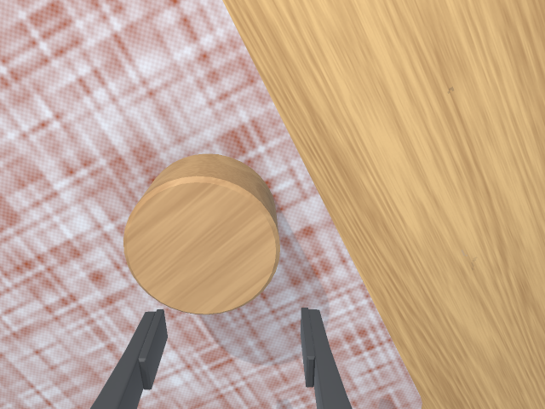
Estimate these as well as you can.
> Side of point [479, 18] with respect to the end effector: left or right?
Right
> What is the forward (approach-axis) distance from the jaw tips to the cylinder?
2.0 cm
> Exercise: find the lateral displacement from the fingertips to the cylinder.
Left: 1.0 cm
